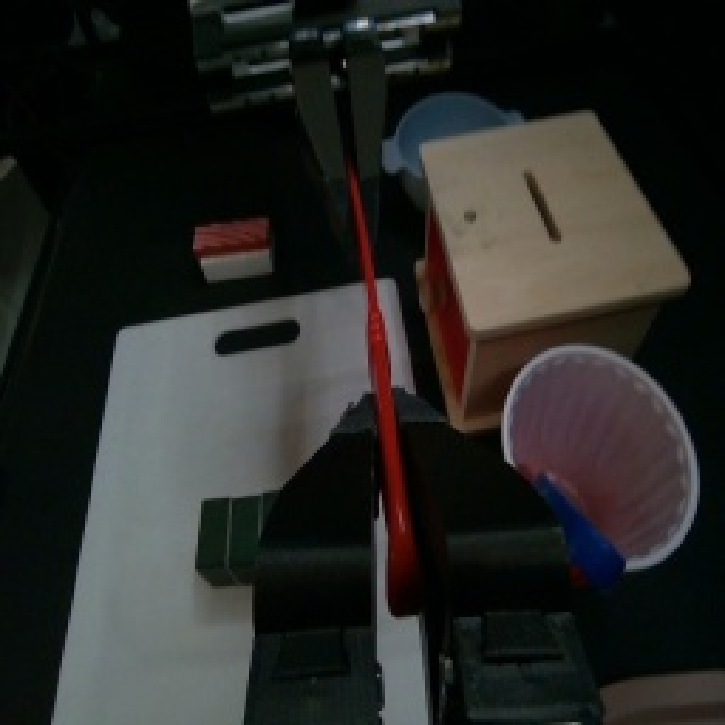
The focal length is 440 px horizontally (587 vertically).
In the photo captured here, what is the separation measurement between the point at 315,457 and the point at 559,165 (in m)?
0.293

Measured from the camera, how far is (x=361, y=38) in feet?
0.714

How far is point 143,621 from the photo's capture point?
300 millimetres

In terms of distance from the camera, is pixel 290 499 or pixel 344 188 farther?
pixel 344 188

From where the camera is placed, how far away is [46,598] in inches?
12.33

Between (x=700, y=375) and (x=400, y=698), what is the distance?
0.306 metres

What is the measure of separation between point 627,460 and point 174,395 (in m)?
0.338

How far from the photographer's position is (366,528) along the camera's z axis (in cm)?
7.6

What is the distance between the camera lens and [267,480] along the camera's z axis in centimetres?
33.8

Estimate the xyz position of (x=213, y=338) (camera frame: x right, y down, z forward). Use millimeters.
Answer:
(-136, -17, 396)

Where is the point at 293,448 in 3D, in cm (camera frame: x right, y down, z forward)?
(-5.7, 5.0, 34.7)

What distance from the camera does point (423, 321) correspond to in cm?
39.2

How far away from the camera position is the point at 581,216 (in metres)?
0.296

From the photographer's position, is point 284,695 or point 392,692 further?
point 392,692

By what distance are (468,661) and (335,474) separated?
0.121 feet

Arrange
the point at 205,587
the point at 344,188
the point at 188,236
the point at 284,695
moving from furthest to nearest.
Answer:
1. the point at 188,236
2. the point at 205,587
3. the point at 344,188
4. the point at 284,695

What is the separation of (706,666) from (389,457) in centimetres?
30.0

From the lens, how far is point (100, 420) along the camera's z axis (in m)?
0.371

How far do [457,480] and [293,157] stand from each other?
0.464 metres

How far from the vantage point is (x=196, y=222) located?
462mm

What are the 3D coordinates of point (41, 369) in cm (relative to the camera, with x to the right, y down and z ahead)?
(-29.3, 0.4, 39.6)

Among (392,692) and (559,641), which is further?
(392,692)

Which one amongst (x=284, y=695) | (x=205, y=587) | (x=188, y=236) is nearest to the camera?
(x=284, y=695)
